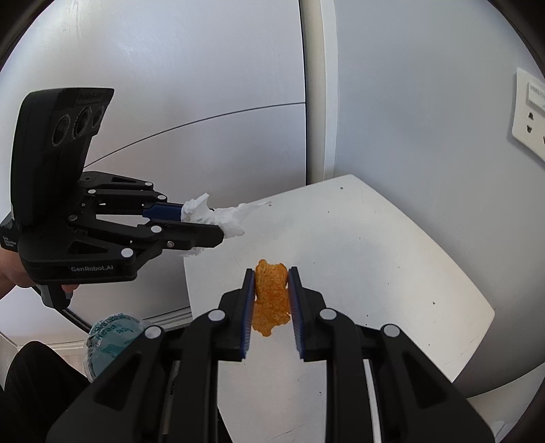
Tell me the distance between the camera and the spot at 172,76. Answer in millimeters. The depth is 225mm.
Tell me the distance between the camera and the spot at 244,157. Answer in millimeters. The depth is 372mm.
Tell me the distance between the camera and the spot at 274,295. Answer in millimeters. The depth is 121mm.
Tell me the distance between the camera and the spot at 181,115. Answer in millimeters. The depth is 273mm.
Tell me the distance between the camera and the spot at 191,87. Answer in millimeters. The depth is 250mm.
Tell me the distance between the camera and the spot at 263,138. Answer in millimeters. The depth is 364mm.
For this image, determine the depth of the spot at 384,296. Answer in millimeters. The depth is 211mm.
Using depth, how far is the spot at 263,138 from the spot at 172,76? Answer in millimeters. Looks like 204mm.
